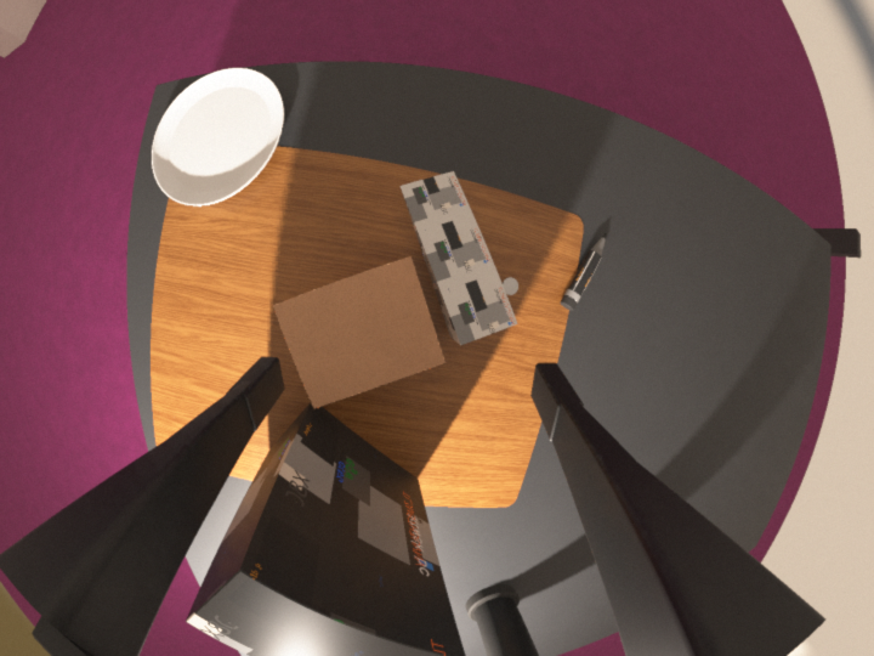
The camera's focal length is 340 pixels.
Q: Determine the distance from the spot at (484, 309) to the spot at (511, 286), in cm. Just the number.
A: 6.2
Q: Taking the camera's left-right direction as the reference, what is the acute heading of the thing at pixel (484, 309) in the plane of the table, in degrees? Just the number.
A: 72
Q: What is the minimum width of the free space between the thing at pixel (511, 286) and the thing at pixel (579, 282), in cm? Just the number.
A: 5.4
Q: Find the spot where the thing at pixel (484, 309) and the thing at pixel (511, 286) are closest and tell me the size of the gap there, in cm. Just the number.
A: 1.1
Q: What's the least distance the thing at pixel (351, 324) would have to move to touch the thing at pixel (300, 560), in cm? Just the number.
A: 0.6
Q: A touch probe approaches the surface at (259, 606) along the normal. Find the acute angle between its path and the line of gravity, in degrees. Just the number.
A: 0
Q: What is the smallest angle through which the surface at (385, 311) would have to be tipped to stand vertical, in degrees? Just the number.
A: 90
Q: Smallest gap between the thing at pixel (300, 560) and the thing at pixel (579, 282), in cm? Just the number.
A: 26.4
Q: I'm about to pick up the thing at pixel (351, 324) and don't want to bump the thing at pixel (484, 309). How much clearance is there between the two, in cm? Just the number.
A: 1.6
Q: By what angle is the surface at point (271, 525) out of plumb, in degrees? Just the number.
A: 0
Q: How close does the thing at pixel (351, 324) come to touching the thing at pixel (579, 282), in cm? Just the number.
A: 15.0
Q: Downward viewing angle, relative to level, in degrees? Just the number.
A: 77
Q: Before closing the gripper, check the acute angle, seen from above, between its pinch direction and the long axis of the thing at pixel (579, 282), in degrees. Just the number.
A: 58
